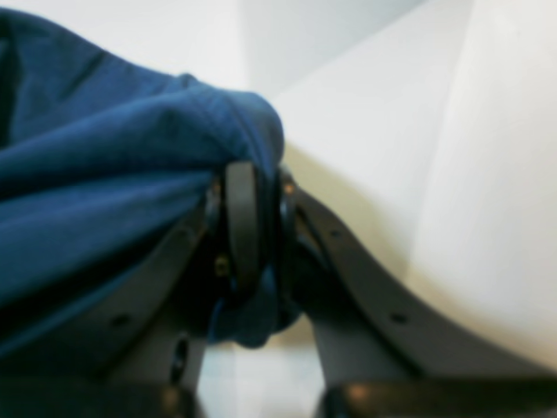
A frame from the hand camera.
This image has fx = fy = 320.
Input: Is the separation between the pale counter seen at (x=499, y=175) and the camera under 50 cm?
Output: Yes.
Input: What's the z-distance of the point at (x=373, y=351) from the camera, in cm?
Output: ~5.7 cm.
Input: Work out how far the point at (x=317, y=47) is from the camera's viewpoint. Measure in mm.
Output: ~210 mm.
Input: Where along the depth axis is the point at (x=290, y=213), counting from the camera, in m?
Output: ~0.095 m.
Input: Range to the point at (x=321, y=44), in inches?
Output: ~8.3 in.
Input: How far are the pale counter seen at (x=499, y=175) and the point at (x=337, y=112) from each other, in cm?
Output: ~12.0 cm.
